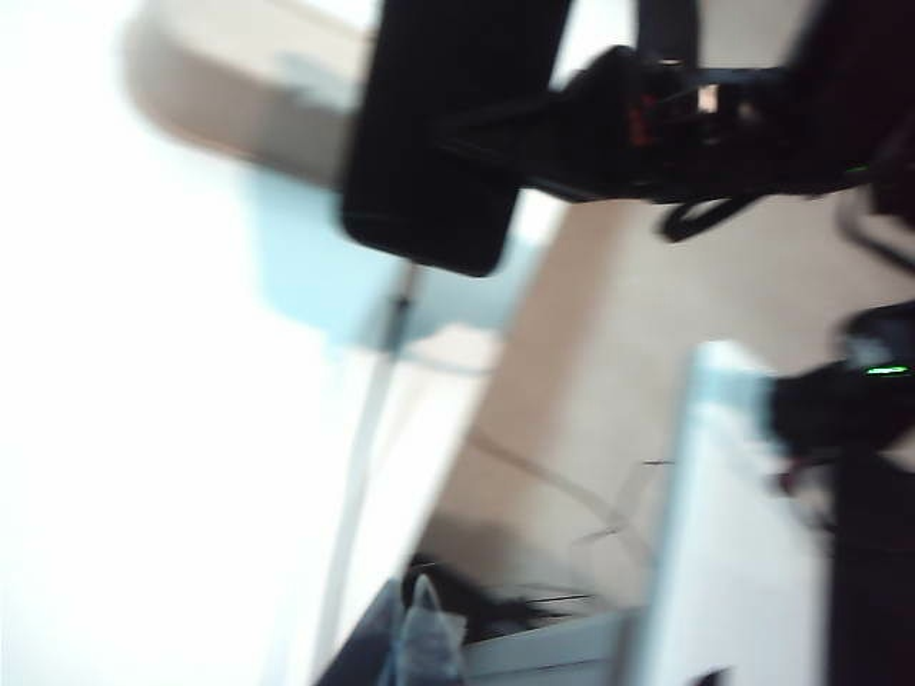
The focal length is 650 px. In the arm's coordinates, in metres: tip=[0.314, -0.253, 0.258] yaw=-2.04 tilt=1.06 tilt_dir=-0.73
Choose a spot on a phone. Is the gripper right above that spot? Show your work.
Phone: pixel (431, 142)
Spot straight below the gripper: (217, 661)
Gap right in the image ~ 0.032 m
Gap up in the image ~ 0.197 m
Image right, in the arm's axes = (cos(yaw), sin(yaw)) = (cos(-2.04), sin(-2.04)) = (-0.452, -0.892)
Image up, in the arm's axes = (-sin(yaw), cos(yaw)) = (0.892, -0.452)
Move = gap right * image right + gap up * image up = 0.032 * (-0.452, -0.892) + 0.197 * (0.892, -0.452) = (0.161, -0.118) m
Target = tip + move = (0.314, -0.253) + (0.161, -0.118) = (0.475, -0.371) m
Length of the move = sqrt(0.161**2 + (-0.118)**2) = 0.200 m
Lined up (within 0.02 m)? 0.200 >= 0.02, so no
